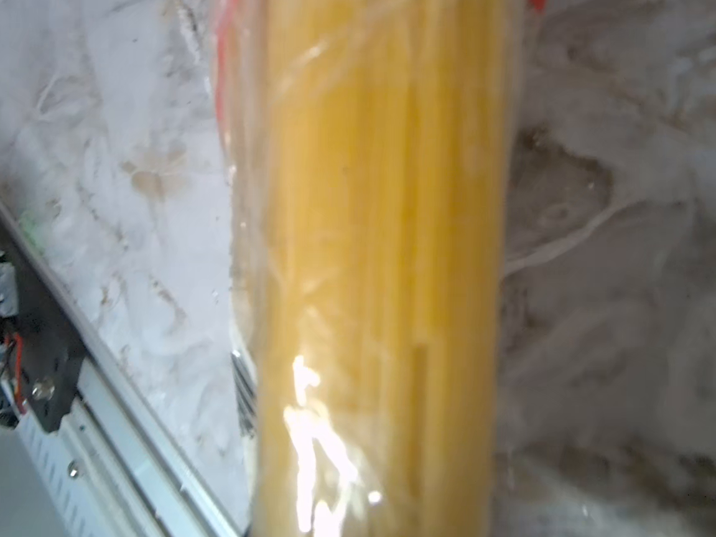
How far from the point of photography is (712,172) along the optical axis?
0.095 meters

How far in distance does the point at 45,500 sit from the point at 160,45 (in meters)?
0.302

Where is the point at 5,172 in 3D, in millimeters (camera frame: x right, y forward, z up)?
(-270, 317, 70)

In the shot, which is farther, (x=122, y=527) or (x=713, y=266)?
(x=122, y=527)

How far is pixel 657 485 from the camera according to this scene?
10.8cm

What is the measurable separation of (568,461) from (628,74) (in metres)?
0.097

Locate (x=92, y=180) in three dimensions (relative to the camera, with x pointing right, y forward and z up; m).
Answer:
(-0.158, 0.247, 0.050)

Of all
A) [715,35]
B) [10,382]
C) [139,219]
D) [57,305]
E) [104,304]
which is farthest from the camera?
[10,382]

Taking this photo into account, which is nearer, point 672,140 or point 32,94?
point 672,140

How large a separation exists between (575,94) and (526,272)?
1.83 inches

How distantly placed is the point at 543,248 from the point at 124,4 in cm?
24.0

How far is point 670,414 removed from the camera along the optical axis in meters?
0.105

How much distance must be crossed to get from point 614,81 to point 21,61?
37.0cm

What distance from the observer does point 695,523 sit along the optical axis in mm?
104

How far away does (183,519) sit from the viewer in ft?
0.723

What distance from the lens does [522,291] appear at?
121mm

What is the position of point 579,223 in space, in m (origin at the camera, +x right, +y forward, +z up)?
(0.059, 0.111, 0.011)

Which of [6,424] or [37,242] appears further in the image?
[6,424]

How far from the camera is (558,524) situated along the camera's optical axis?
122 mm

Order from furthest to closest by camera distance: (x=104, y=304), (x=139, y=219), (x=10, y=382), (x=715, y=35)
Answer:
(x=10, y=382) > (x=104, y=304) > (x=139, y=219) > (x=715, y=35)

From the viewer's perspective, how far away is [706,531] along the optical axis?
103 millimetres

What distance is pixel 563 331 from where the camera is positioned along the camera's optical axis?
0.380ft
